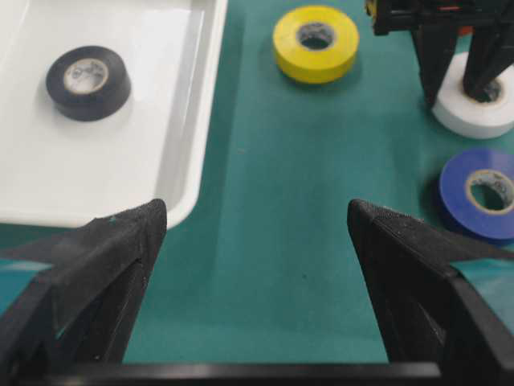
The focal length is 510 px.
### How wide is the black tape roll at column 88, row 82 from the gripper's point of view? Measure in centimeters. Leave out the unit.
6.4

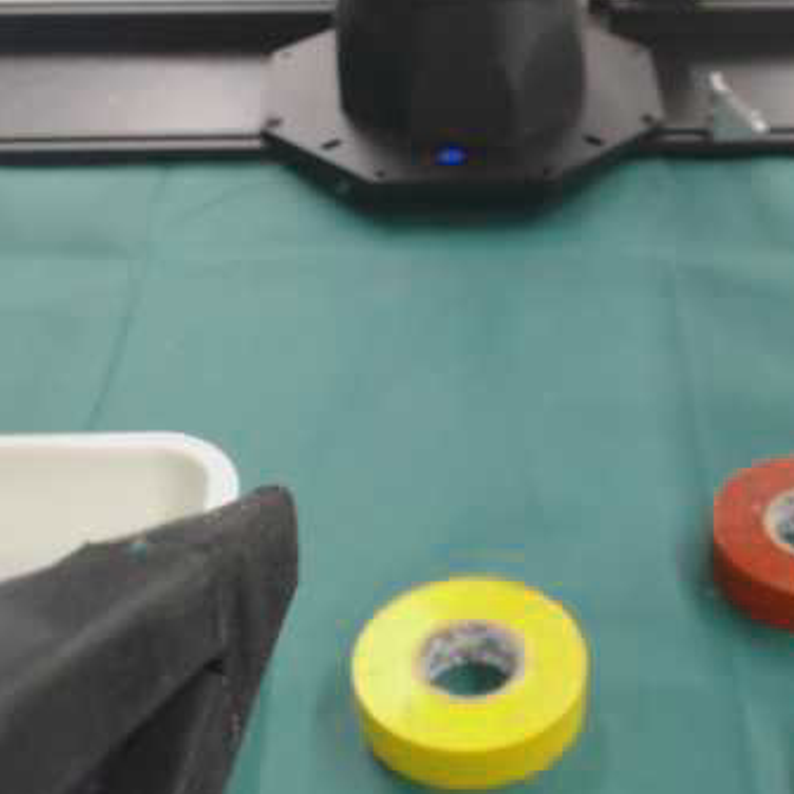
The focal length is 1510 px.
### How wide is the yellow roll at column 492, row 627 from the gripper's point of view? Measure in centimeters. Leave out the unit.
7.3

